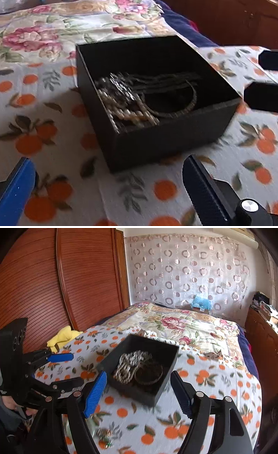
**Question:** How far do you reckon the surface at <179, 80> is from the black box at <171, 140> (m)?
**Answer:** 0.090

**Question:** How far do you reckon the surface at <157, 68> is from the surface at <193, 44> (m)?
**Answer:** 0.828

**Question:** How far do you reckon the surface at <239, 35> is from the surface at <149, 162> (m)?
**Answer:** 1.520

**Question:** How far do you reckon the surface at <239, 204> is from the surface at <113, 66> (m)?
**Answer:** 0.218

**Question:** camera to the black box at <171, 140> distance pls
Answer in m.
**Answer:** 0.191

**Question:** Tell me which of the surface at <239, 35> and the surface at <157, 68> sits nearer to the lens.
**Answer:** surface at <157, 68>

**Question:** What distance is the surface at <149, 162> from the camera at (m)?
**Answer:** 0.204

